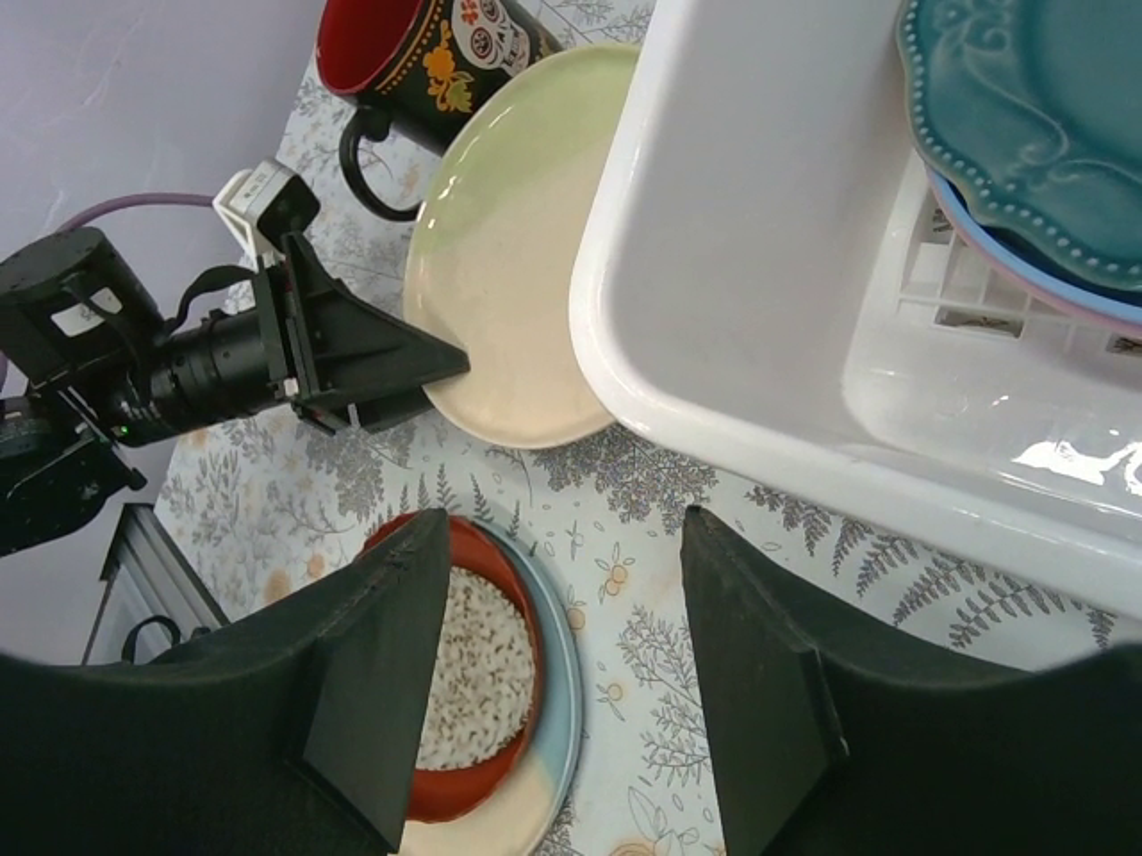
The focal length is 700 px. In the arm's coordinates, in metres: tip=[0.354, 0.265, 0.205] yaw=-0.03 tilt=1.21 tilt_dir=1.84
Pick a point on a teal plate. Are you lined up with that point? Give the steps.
Teal plate: at (1025, 88)
Spot straight below the gripper: (844, 565)
Offset right in the image ≈ 0.091 m
Offset up in the image ≈ 0.138 m
Image right, in the arm's axes = (cos(yaw), sin(yaw)) = (cos(-0.03), sin(-0.03)) = (1.000, -0.030)
Image up, in the arm's axes = (-sin(yaw), cos(yaw)) = (0.030, 1.000)
Move = offset right · image right + offset up · image up = 0.091 · (1.000, -0.030) + 0.138 · (0.030, 1.000) = (0.095, 0.135) m
Target = tip + move = (0.354, 0.265) + (0.095, 0.135) = (0.449, 0.400) m
Length of the move = √(0.095² + 0.135²) = 0.165 m
Lined up (within 0.02 m)? 0.165 ≥ 0.02, so no
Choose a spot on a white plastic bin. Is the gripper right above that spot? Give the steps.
White plastic bin: at (778, 320)
Spot straight below the gripper: (844, 565)
Offset right in the image ≈ 0.012 m (as if seen from straight overhead; perspective puts the point's pixel left of the landing spot)
Offset up in the image ≈ 0.078 m
Image right, in the arm's axes = (cos(yaw), sin(yaw)) = (cos(-0.03), sin(-0.03)) = (1.000, -0.030)
Image up, in the arm's axes = (-sin(yaw), cos(yaw)) = (0.030, 1.000)
Move = offset right · image right + offset up · image up = 0.012 · (1.000, -0.030) + 0.078 · (0.030, 1.000) = (0.014, 0.078) m
Target = tip + move = (0.354, 0.265) + (0.014, 0.078) = (0.368, 0.343) m
Length of the move = √(0.014² + 0.078²) = 0.079 m
Lined up (within 0.02 m)? 0.079 ≥ 0.02, so no
